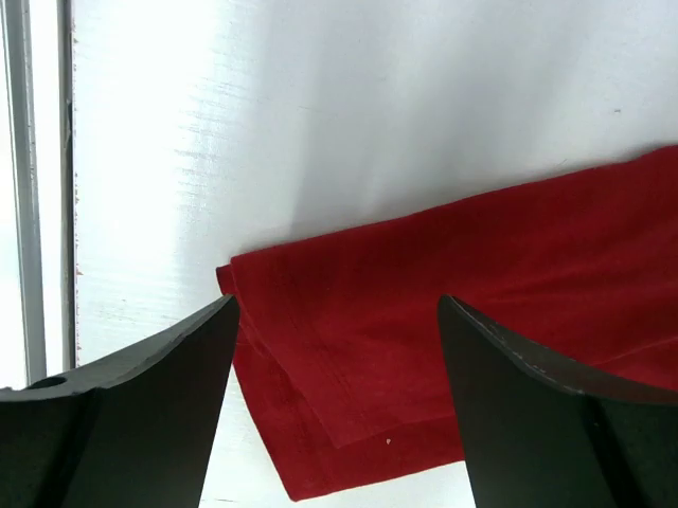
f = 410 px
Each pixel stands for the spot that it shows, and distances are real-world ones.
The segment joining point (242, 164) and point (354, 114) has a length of 5 cm.
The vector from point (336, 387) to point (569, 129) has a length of 16 cm.
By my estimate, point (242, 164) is 18 cm from the camera.
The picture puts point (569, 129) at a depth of 18 cm.
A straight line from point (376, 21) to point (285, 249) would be 10 cm long.
